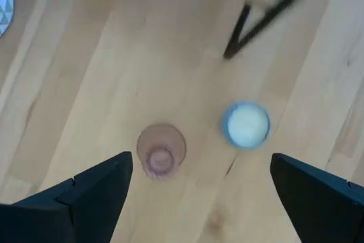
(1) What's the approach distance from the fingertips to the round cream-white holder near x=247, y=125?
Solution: 17.8 centimeters forward.
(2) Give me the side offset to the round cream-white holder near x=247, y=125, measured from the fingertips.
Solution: Best guess: 7.9 centimeters to the right.
